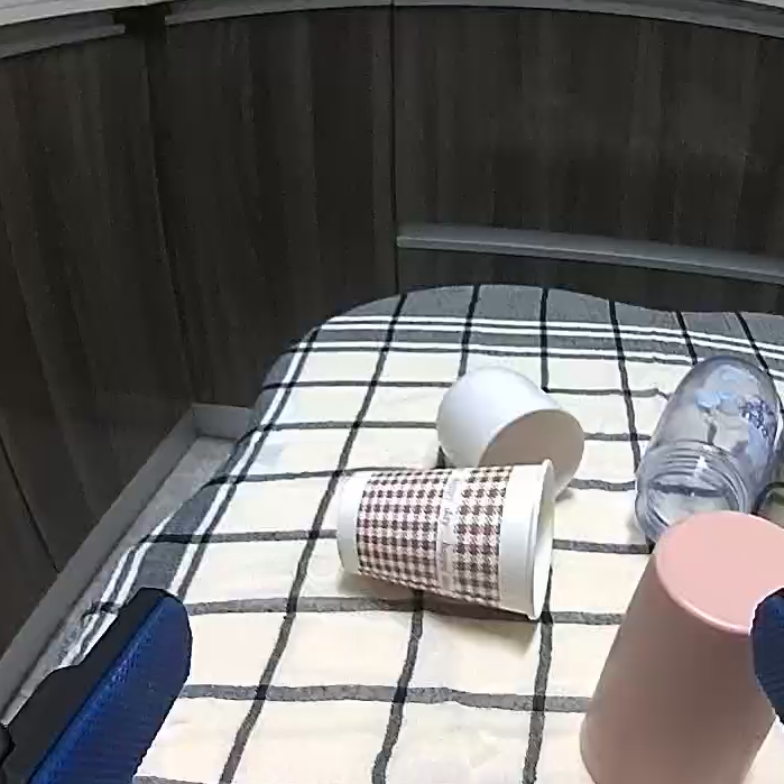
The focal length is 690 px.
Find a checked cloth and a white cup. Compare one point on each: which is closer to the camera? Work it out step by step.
Checked cloth: pixel (368, 761), depth ≈ 24.8 cm
White cup: pixel (508, 424), depth ≈ 34.8 cm
Comparison: 24.8 < 34.8
Closer: checked cloth
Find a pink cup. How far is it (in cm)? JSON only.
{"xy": [693, 665], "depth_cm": 19.0}
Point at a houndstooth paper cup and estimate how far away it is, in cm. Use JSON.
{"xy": [446, 542], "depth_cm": 29.4}
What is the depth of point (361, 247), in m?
0.982
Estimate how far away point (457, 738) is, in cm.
25.9
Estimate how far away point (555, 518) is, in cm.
38.1
